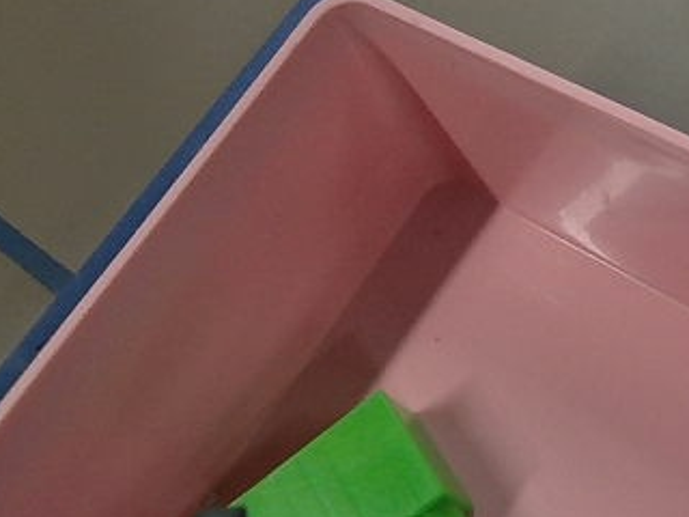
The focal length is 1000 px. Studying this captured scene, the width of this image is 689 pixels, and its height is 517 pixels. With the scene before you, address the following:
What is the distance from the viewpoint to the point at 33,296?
41.4 centimetres

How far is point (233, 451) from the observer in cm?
35.0

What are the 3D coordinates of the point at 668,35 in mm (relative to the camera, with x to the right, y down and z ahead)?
(119, -82, 353)

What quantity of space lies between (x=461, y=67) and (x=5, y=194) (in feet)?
0.797

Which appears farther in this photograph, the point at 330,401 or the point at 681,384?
the point at 330,401

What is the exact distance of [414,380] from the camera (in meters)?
0.338

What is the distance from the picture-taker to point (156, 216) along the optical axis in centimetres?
27.6

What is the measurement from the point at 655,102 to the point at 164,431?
19.8 cm

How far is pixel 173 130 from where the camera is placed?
1.381 feet

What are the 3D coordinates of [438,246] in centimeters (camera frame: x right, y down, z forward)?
(3.3, -0.4, 35.3)

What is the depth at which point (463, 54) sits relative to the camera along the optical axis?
262mm

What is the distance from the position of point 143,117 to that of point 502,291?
17.9cm

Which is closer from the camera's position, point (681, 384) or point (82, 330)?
point (82, 330)

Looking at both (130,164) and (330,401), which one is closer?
(330,401)

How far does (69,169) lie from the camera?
43.3 centimetres

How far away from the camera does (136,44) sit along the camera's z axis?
0.447 meters

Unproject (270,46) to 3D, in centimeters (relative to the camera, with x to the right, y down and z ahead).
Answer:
(-3.1, -8.9, 42.0)

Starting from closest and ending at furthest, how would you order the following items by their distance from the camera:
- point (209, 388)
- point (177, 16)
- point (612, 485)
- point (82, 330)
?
point (82, 330)
point (612, 485)
point (209, 388)
point (177, 16)

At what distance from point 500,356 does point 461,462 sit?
1.41 inches

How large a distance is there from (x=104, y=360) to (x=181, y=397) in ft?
0.126

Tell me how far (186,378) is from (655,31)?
205 millimetres

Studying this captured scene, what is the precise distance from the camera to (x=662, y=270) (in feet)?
0.986

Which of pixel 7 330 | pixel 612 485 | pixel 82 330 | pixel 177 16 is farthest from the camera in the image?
pixel 177 16
